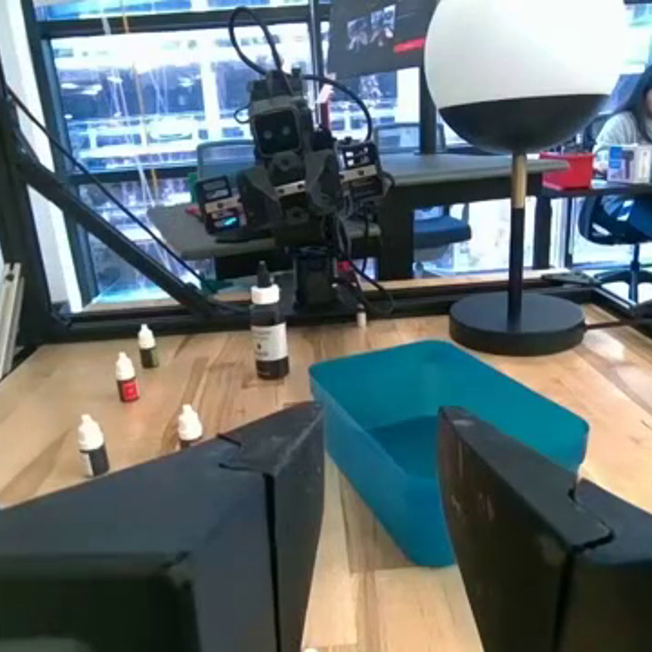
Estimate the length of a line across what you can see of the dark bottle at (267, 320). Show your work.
True span ≈ 11.7 cm
Opposite edges: (260, 263), (275, 378)
Span in pixels = √((275 - 260)² + (378 - 263)²) = 116 px
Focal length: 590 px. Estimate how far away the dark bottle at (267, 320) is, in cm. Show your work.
Depth = focal length × true span / span in pixels = 590 × 11.7 / 116 = 59.5 cm
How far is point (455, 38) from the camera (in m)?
0.571
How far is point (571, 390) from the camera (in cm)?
54.1
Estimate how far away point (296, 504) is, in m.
0.075
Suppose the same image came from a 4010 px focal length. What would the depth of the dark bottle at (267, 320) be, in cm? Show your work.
Depth = focal length × true span / span in pixels = 4010 × 11.7 / 116 = 404.5 cm
